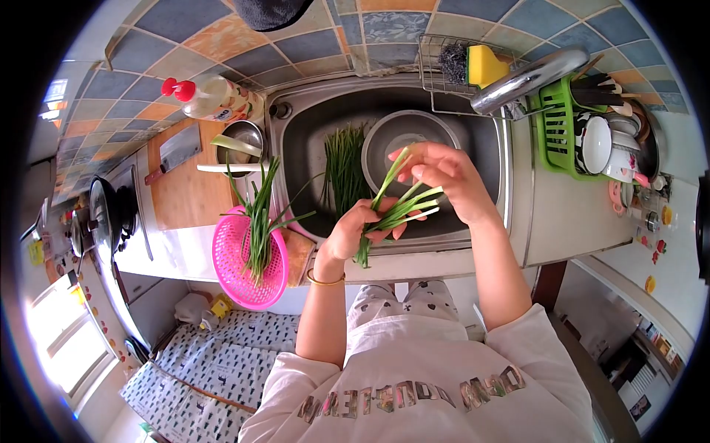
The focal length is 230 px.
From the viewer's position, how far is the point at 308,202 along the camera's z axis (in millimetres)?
656

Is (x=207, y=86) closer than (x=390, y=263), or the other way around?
(x=207, y=86)

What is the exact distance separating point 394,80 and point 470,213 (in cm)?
34.0

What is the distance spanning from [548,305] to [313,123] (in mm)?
2082

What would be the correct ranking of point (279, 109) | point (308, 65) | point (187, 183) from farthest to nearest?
point (187, 183), point (279, 109), point (308, 65)

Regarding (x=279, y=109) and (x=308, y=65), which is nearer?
(x=308, y=65)

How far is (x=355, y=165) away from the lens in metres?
0.61

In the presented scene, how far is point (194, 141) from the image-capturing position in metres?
0.44

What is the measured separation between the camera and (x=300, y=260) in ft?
1.71

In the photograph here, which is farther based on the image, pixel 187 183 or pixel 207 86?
pixel 187 183

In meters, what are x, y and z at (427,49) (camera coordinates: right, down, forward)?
(0.104, -0.306, 0.292)

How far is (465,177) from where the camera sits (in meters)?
0.24

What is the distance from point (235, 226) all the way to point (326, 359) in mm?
372

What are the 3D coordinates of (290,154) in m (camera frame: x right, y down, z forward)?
(-0.223, -0.215, 0.617)

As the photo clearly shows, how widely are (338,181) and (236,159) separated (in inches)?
11.06

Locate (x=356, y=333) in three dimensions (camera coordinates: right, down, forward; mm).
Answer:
(-25, 261, 518)

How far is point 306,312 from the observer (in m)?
0.33

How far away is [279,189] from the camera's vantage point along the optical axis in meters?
0.49

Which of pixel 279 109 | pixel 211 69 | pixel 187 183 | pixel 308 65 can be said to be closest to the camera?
pixel 211 69

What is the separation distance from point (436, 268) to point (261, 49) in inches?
23.16

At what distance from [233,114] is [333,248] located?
1.115ft

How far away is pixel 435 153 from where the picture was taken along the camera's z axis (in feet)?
0.83

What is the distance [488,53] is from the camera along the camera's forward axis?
22.4 cm
